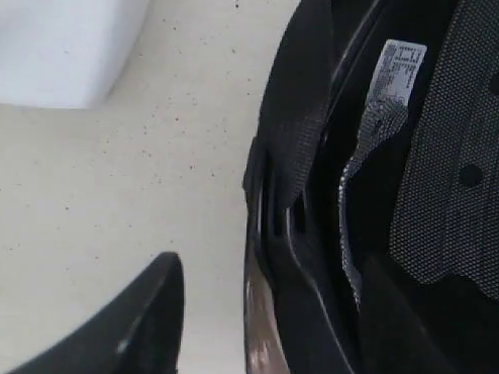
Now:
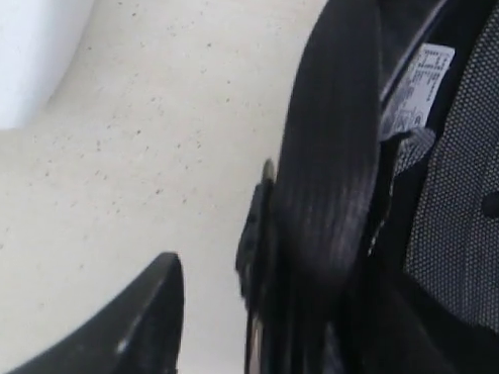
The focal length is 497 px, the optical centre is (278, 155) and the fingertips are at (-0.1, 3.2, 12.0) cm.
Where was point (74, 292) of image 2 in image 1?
[123, 248]
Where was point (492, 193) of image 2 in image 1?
[468, 166]
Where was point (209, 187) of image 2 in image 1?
[232, 164]
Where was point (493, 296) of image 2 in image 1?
[471, 251]
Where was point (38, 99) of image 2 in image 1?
[101, 87]
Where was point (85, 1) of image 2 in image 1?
[138, 16]
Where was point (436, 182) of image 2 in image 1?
[418, 155]
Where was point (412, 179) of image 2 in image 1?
[398, 152]
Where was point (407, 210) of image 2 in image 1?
[394, 180]
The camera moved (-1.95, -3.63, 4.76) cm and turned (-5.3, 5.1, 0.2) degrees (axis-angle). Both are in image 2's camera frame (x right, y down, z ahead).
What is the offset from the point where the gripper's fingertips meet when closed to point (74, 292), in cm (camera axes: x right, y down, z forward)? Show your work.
Same point in image 1: (123, 248)
Lens distortion: small
Corrected for the turn = (123, 248) rotated by (5.3, -5.1, -0.2) degrees = (76, 204)
Shift in y = 204 - 292 = -88 px
Pixels from centre = 204 - 155 = 49 px
Depth = (focal length * move down - pixels from centre * move ahead) / shift = (497 * (-3.63) - 49 * 4.76) / (-88) = (-1804.11 - 233.24) / (-88) = -2037.35 / (-88) = 23.2 cm
Right of the camera = (x - centre x) * depth / focal length = (74 - 278) * 23.2 / 497 = -9.5 cm
Down from the camera = (y - centre y) * depth / focal length = (292 - 155) * 23.2 / 497 = 6.4 cm
From the fingertips = (right, down, depth) - fingertips = (-9.5, 6.4, 23.2) - (-0.1, 3.2, 12.0) = (-9.4, 3.2, 11.2) cm
Is that point where the fingertips would close? no
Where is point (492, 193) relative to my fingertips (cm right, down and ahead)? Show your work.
Same point in image 1: (468, 166)
Lens distortion: small
Corrected for the turn = (468, 166) rotated by (5.3, -5.1, -0.2) degrees = (419, 120)
Shift in x = 419 - 492 = -73 px
Pixels from centre = 419 - 278 = 141 px
Depth = (focal length * move right - pixels from centre * move ahead) / shift = (497 * (-1.95) - 141 * 4.76) / (-73) = (-969.15 - 671.16) / (-73) = -1640.31 / (-73) = 22.5 cm
Right of the camera = (x - centre x) * depth / focal length = (492 - 278) * 22.5 / 497 = 9.7 cm
Down from the camera = (y - centre y) * depth / focal length = (193 - 155) * 22.5 / 497 = 1.7 cm
From the fingertips = (right, down, depth) - fingertips = (9.7, 1.7, 22.5) - (-0.1, 3.2, 12.0) = (9.8, -1.5, 10.5) cm
Is that point where the fingertips would close? no
